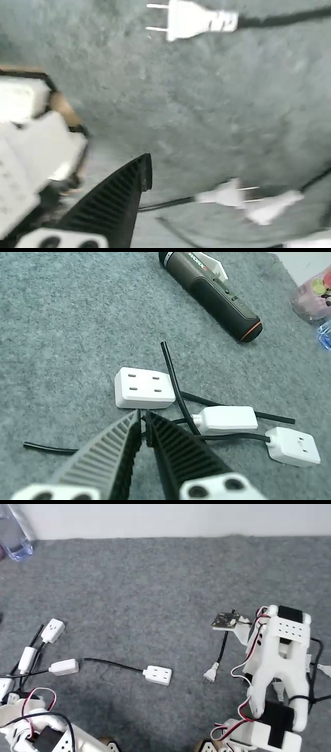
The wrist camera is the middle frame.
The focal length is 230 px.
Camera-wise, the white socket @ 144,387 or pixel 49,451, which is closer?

pixel 49,451

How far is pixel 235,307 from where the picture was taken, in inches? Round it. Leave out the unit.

11

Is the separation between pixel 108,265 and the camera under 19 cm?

no

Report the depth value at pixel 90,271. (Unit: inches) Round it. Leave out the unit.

10

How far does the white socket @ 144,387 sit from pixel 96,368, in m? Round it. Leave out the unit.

0.05

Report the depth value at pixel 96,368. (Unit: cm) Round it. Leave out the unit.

20

